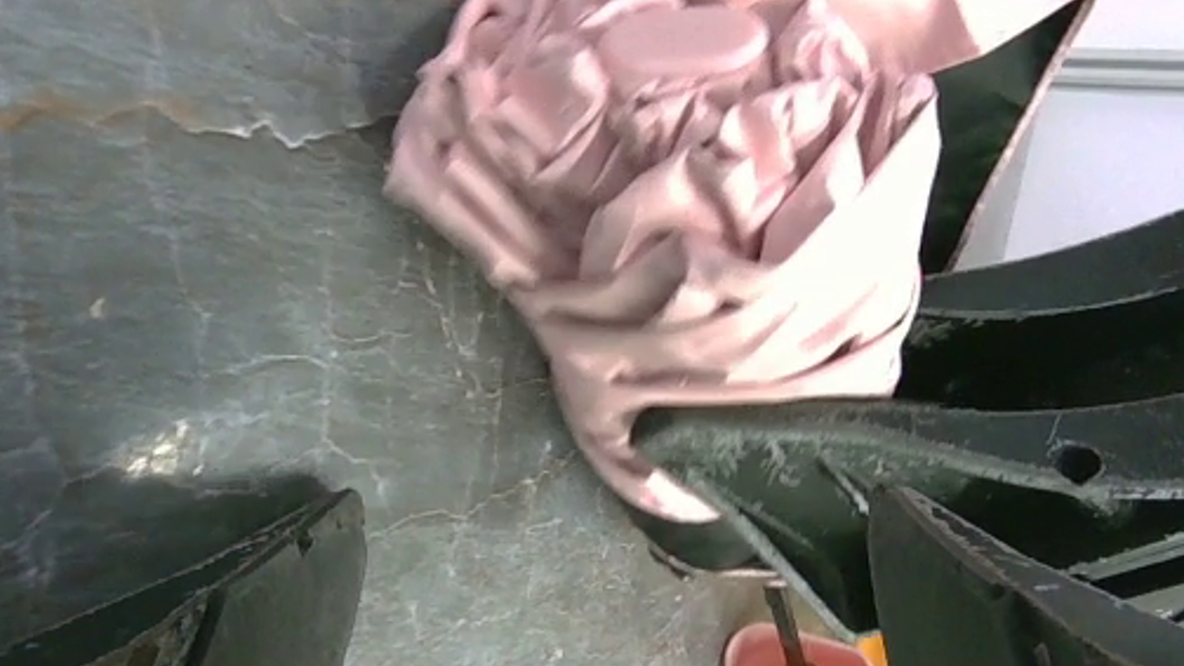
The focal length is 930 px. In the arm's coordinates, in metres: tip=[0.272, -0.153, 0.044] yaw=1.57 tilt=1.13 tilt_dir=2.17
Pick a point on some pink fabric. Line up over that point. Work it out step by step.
Pink fabric: at (669, 128)
Spot straight below the gripper: (423, 469)
Offset right in the image ≈ 0.004 m
Offset up in the image ≈ 0.060 m
Image right, in the arm's axes = (cos(yaw), sin(yaw)) = (cos(1.57), sin(1.57)) = (0.001, 1.000)
Image up, in the arm's axes = (-sin(yaw), cos(yaw)) = (-1.000, 0.001)
Move = offset right × image right + offset up × image up = 0.004 × (0.001, 1.000) + 0.060 × (-1.000, 0.001) = (-0.060, 0.004) m
New position = tip + move = (0.272, -0.153) + (-0.060, 0.004) = (0.212, -0.149) m
Distance to move = √((-0.060)² + 0.004²) = 0.060 m
Lined up to begin with (within 0.02 m)? 0.060 ≥ 0.02, so no
